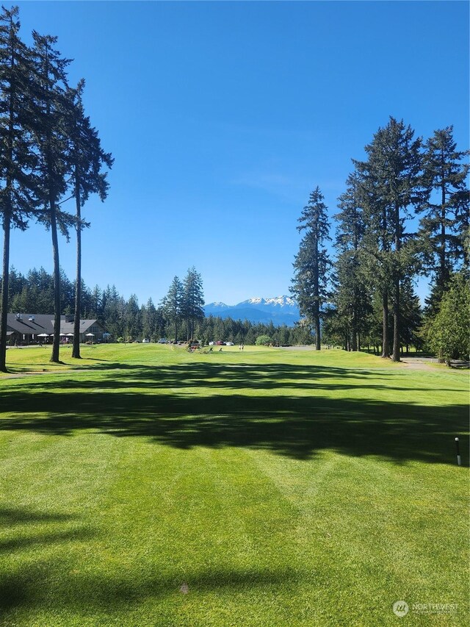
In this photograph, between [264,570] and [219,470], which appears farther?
[219,470]

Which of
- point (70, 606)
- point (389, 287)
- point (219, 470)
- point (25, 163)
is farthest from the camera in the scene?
point (389, 287)

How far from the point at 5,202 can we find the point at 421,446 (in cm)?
2197

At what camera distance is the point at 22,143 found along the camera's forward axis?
2098cm

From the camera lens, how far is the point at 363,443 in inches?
300

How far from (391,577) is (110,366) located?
86.7ft

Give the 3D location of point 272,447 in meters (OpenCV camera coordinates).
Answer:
(0.73, 2.62, 7.32)

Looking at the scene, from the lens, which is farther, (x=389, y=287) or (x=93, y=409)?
(x=389, y=287)

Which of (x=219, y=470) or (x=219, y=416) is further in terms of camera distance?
(x=219, y=416)

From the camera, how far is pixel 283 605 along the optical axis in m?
2.99

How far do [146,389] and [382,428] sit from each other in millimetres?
9690

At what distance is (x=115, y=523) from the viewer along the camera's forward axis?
13.7 ft

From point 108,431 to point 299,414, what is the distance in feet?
16.7

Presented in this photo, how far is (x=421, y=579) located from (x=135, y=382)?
1606 cm

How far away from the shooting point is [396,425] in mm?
9203

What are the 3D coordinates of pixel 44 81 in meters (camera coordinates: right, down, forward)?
(-13.41, -16.27, 26.33)

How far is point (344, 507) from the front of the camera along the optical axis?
15.5 feet

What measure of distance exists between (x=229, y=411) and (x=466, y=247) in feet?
86.7

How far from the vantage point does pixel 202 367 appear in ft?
88.2

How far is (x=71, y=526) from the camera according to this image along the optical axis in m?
4.10

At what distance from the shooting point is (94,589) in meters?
3.13

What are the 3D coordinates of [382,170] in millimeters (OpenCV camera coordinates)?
(13599, -13226, 34562)

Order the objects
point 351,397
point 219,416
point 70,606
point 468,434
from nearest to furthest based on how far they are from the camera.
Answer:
point 70,606
point 468,434
point 219,416
point 351,397
